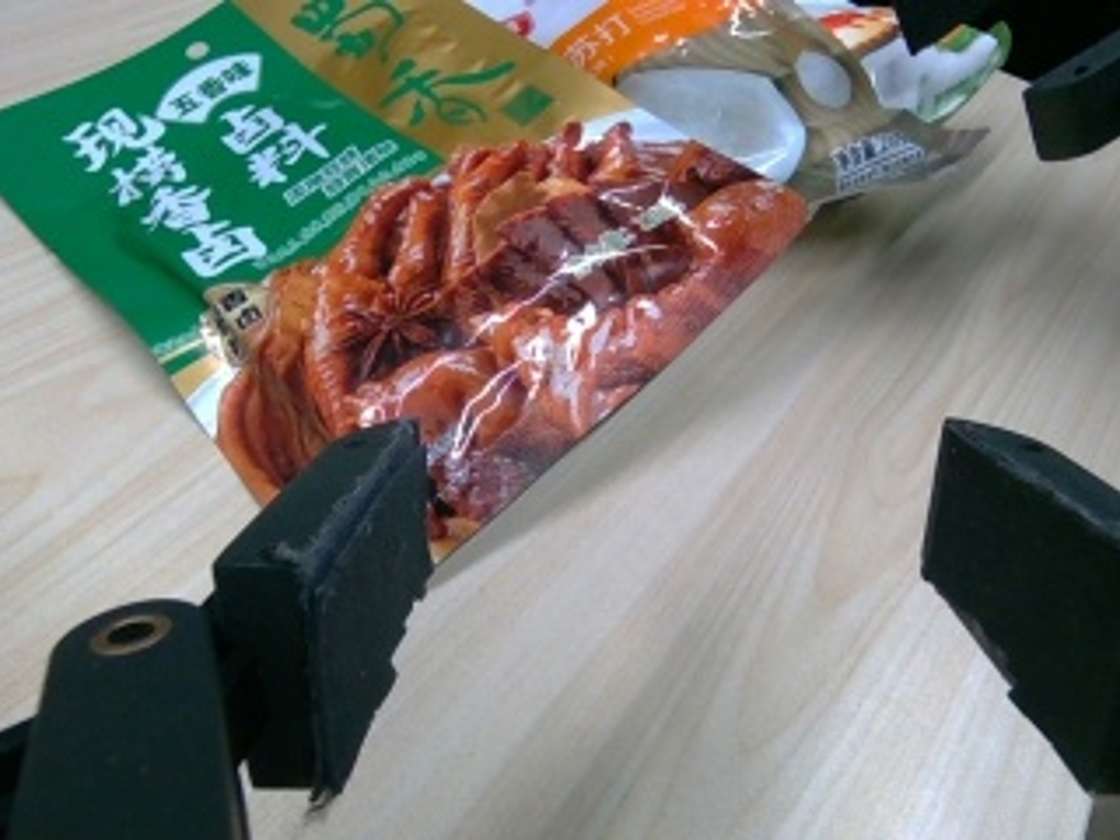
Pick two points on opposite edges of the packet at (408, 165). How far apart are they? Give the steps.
True size ~ 15.7 cm
Edge pixels: (169, 375), (540, 50)
Size in the image = sqrt((540 - 169)**2 + (375 - 50)**2) = 493 px
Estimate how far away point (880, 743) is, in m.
0.167
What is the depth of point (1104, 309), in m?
0.281
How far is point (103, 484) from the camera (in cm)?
18.2
